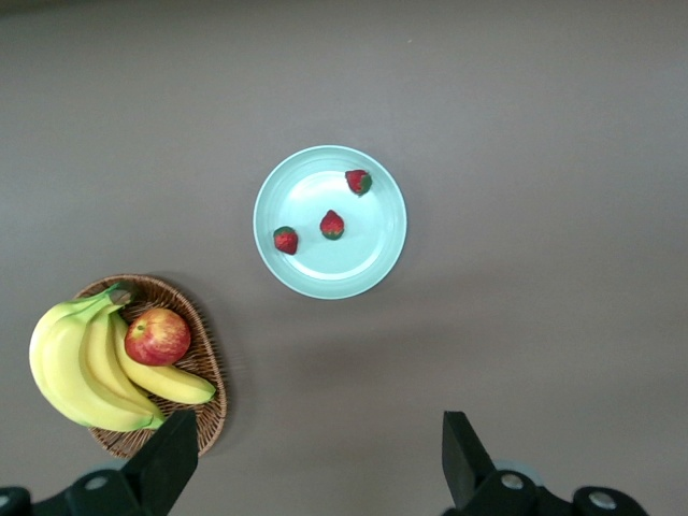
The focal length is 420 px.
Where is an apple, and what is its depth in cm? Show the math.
Pixel: (158, 338)
Opposite edges: (126, 336), (189, 336)
Size in pixels = 189 - 126 = 63 px
Actual size ≈ 7.5 cm
Distance = focal length · actual size / size in pixels = 420 · 7.5 / 63 = 50.0 cm
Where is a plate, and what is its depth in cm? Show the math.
Pixel: (306, 185)
Opposite edges: (330, 145), (330, 298)
Size in pixels = 298 - 145 = 153 px
Actual size ≈ 19.7 cm
Distance = focal length · actual size / size in pixels = 420 · 19.7 / 153 = 54.1 cm
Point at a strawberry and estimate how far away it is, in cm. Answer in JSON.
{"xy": [330, 225], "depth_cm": 53.0}
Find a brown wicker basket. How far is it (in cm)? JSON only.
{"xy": [156, 292], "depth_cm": 55.2}
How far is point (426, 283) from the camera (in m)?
0.56
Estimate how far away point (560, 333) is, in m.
0.57
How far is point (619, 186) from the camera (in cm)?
54.2
